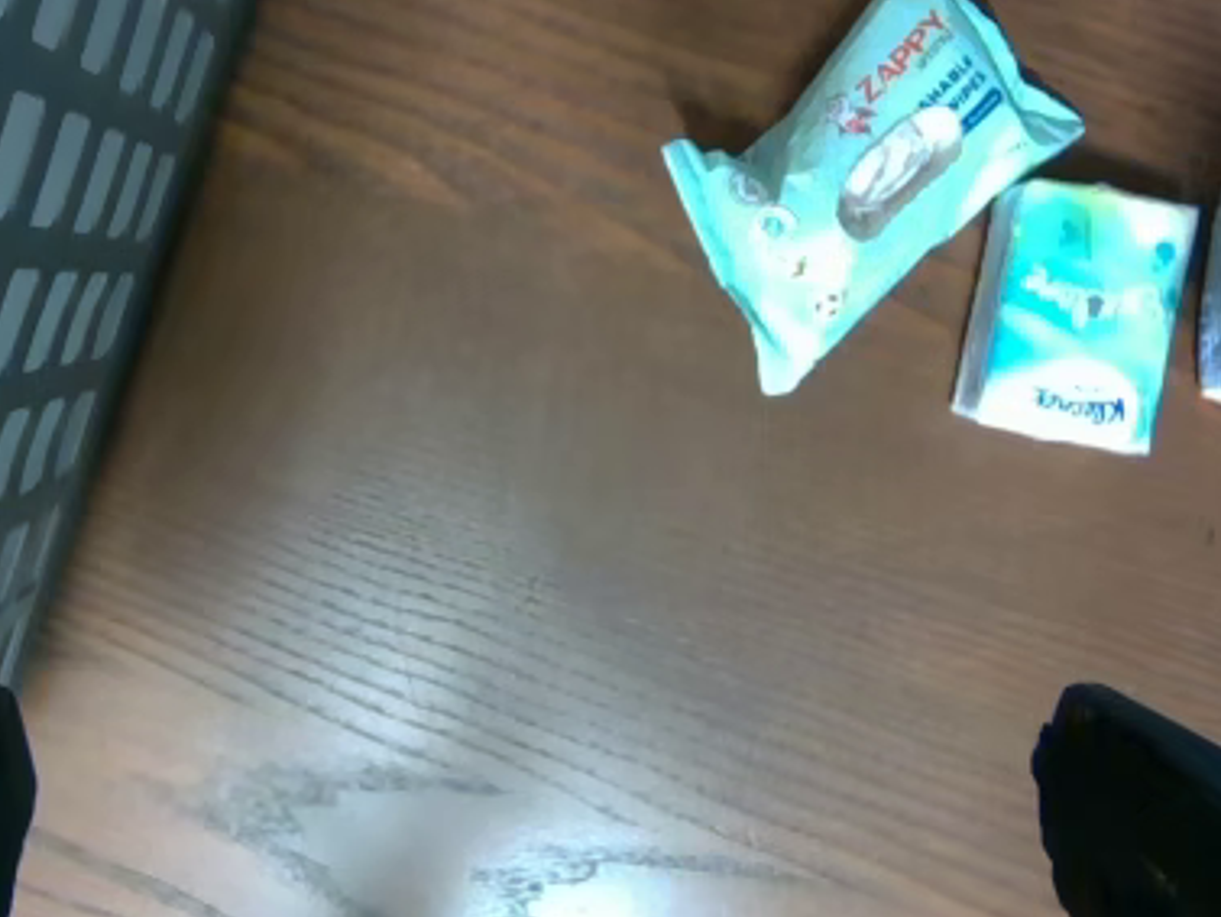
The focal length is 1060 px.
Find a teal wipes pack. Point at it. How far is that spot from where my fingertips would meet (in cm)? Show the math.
Where the fingertips would meet: at (514, 748), depth ~ 9.5 cm
Teal wipes pack: at (921, 127), depth ~ 29.6 cm
Ahead = object depth - fingertip depth = 29.6 - 9.5 = 20.1 cm
Right of the fingertips ~ 11.3 cm
Down from the fingertips ~ -10.4 cm
Total distance = sqrt(ahead**2 + right**2 + down**2) = sqrt(20.1**2 + 11.3**2 + (-10.4)**2) = 25.3 cm
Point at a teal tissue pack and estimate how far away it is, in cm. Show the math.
Position in the image: (1086, 254)
Opposite edges: (1048, 440), (1101, 190)
Size in the image = sqrt((1101 - 1048)**2 + (440 - 190)**2) = 256 px
Real size ~ 7.4 cm
Distance from the camera = focal length * real size / size in the image = 1060 * 7.4 / 256 = 30.6 cm
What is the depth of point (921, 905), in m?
0.342
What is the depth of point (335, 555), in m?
0.353
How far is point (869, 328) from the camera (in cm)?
33.7
